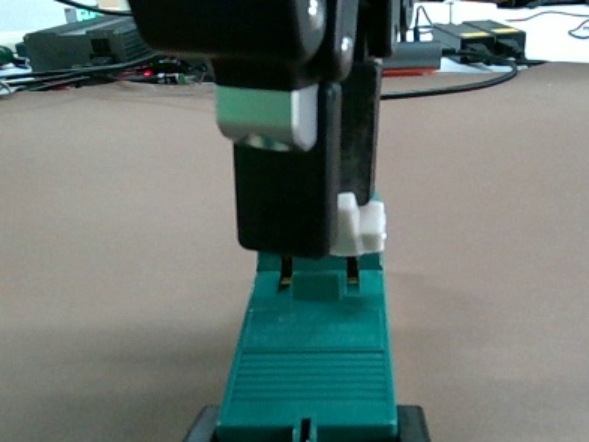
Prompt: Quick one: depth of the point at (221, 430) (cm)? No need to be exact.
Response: 14 cm.

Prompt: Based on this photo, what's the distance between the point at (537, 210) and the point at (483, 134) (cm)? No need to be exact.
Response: 14 cm.

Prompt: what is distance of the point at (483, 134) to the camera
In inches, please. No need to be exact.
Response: 17 in.

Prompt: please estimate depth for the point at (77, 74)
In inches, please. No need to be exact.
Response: 26 in.

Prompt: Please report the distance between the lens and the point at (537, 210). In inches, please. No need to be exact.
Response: 12 in.

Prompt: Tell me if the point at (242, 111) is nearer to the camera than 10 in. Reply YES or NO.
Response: YES.

